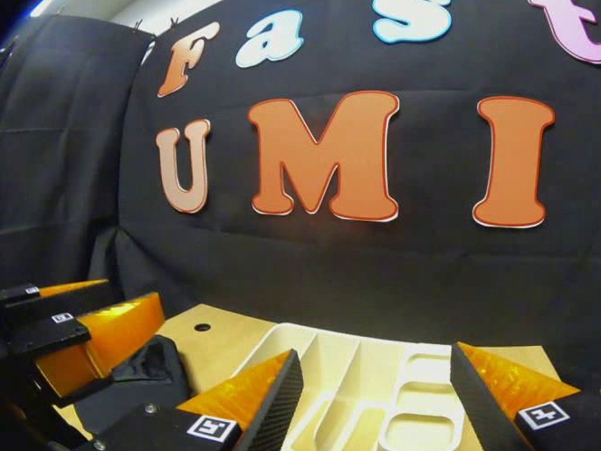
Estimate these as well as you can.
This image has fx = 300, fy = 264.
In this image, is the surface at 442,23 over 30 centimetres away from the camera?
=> Yes.
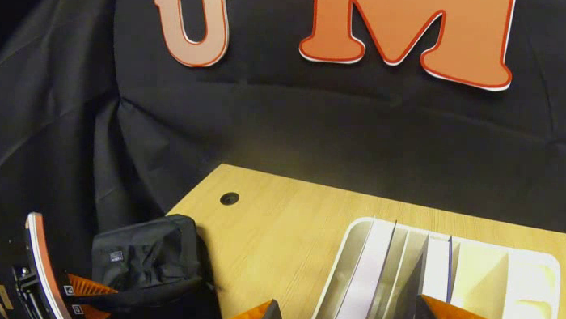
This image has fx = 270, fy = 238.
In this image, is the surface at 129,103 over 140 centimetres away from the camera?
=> No.
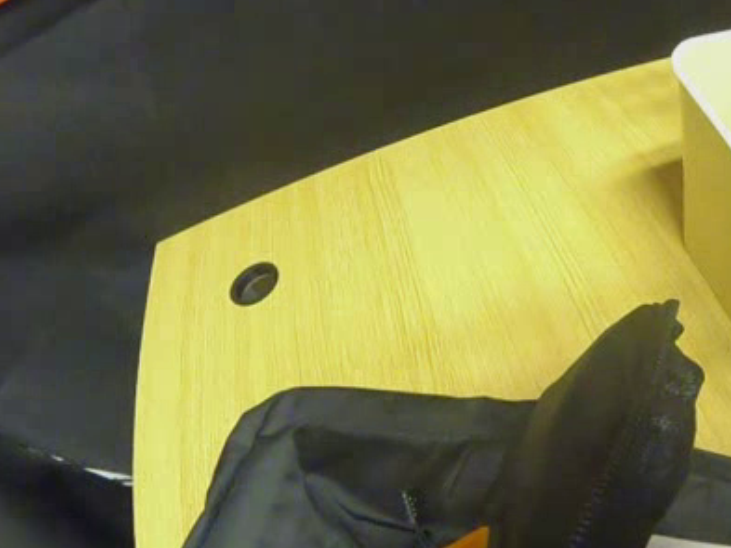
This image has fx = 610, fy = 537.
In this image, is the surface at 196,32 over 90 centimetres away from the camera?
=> No.
